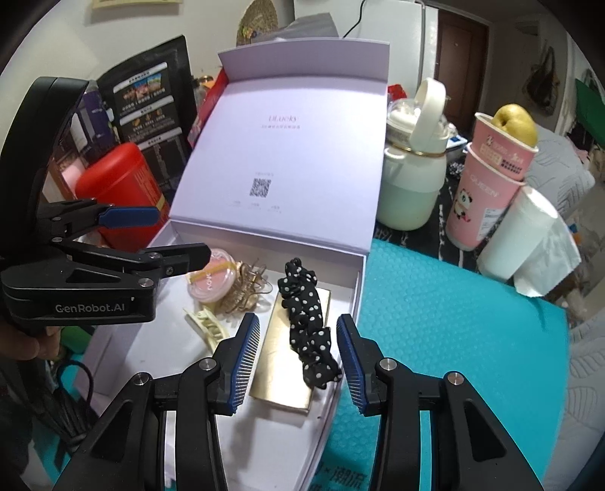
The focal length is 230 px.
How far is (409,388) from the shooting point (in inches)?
2.45

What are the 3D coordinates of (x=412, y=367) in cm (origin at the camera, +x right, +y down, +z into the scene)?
(10.4, 10.0, 17.6)

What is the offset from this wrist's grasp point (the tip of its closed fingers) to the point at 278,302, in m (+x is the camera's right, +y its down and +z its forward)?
(-0.017, 0.000, 0.057)

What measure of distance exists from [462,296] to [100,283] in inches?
11.89

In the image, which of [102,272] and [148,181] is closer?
[102,272]

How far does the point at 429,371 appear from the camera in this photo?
0.17 m

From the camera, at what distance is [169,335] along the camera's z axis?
0.21 m

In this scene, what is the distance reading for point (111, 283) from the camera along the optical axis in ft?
0.24

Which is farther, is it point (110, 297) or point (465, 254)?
point (465, 254)

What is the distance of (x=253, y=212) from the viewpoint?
8.43 inches

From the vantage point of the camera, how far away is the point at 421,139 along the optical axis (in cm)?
18.3

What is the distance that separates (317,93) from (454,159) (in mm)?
336

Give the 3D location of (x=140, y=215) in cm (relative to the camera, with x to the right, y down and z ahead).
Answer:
(-13.5, -3.6, 16.4)

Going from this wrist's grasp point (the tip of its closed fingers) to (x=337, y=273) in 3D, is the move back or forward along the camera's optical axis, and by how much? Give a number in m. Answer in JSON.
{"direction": "forward", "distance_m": 0.091}

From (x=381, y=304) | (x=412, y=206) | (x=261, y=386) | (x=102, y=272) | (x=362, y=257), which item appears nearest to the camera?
(x=102, y=272)

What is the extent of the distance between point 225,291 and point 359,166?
16.7cm

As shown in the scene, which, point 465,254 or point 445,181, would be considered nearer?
point 465,254

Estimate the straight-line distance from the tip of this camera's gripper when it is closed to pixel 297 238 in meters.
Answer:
0.09

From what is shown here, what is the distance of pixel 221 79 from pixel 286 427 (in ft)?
1.36

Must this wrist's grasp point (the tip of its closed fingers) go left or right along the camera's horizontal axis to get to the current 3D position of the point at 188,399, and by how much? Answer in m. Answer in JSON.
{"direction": "left", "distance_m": 0.036}

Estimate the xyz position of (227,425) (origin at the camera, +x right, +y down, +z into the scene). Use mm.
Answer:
(-60, 143, 155)

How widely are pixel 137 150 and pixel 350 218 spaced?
248mm

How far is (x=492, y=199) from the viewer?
0.19 m

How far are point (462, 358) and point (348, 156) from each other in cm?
22.8

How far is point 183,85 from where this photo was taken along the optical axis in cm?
21.1

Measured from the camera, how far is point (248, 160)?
8.83 inches

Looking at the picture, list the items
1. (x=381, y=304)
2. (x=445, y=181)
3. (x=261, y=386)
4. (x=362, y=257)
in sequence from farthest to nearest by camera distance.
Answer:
1. (x=445, y=181)
2. (x=381, y=304)
3. (x=362, y=257)
4. (x=261, y=386)
